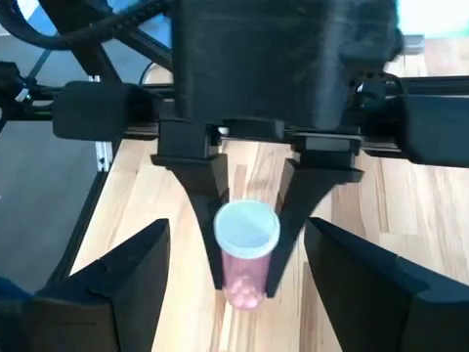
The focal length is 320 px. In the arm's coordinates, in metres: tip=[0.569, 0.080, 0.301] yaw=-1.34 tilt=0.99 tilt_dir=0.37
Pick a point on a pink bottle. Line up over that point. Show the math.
Pink bottle: at (246, 218)
Going straight down, the gripper lands at: (248, 249)
Error right in the image ~ 0.000 m
Error up in the image ~ 0.012 m
Image right, in the arm's axes = (cos(yaw), sin(yaw)) = (cos(-1.34), sin(-1.34)) = (0.229, -0.973)
Image up, in the arm's axes = (-sin(yaw), cos(yaw)) = (0.973, 0.229)
Move = error right * image right + error up * image up = 0.000 * (0.229, -0.973) + 0.012 * (0.973, 0.229) = (0.012, 0.003) m
Target = tip + move = (0.569, 0.080) + (0.012, 0.003) = (0.581, 0.083) m
Length of the move = sqrt(0.012**2 + 0.003**2) = 0.012 m
Lined up before moving (within 0.02 m)? 0.012 < 0.02, so yes
